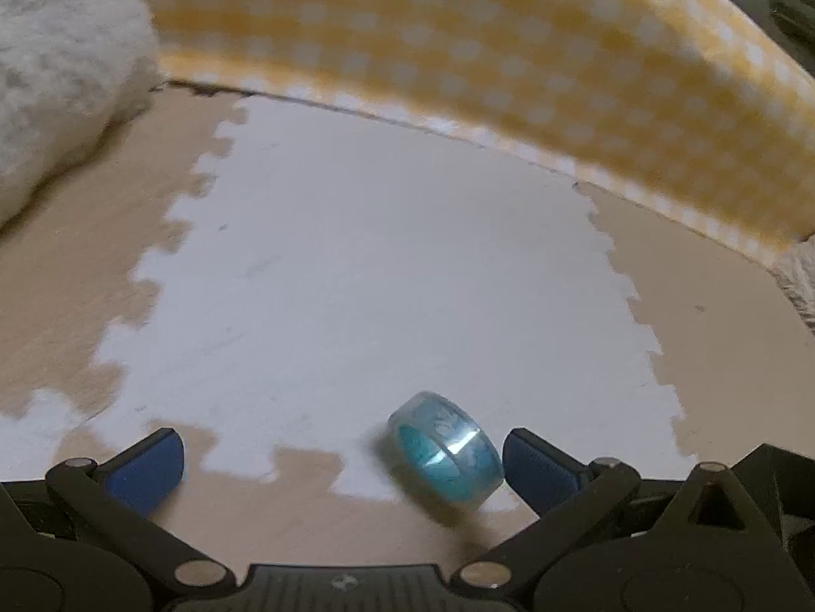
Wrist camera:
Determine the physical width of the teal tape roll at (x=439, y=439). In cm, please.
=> around 2.5 centimetres
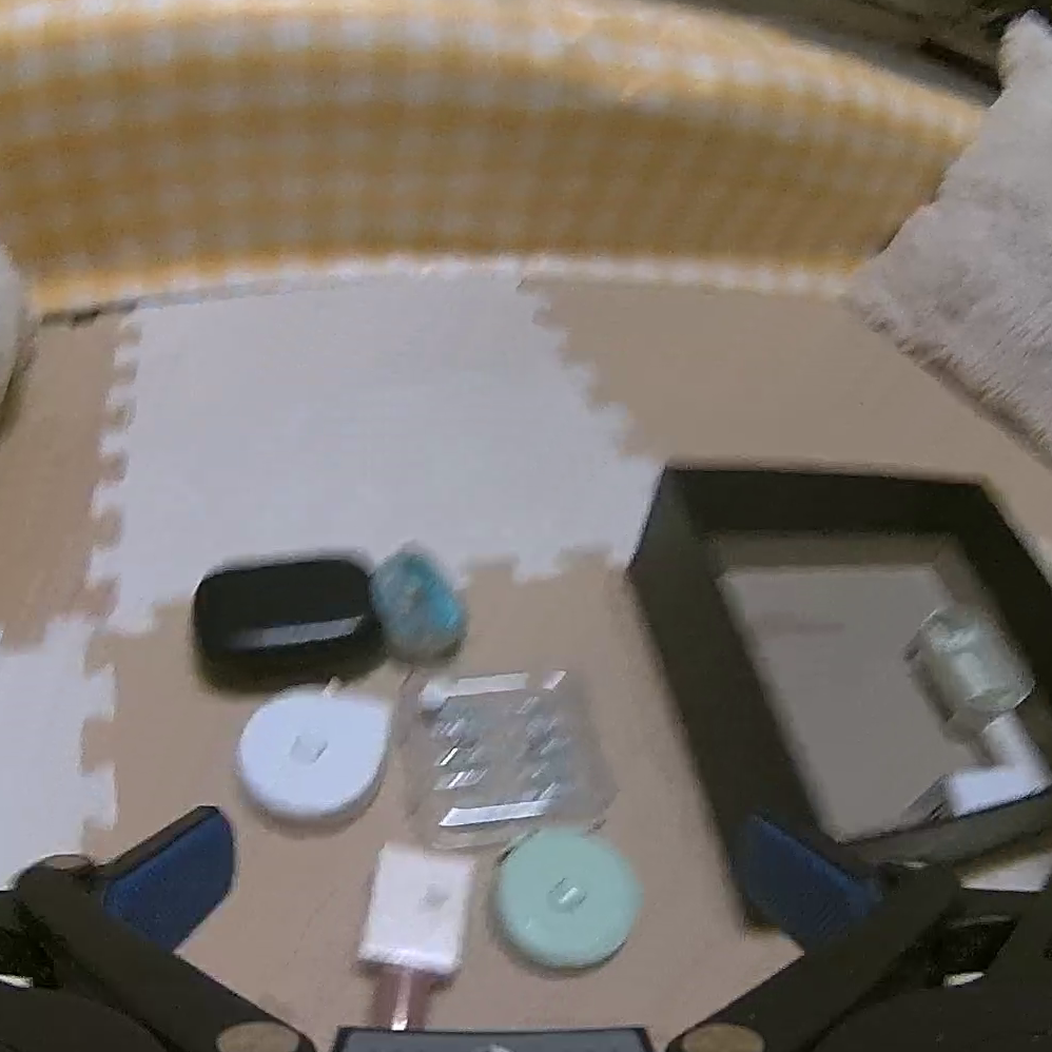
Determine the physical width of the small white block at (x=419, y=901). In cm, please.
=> around 3.1 centimetres
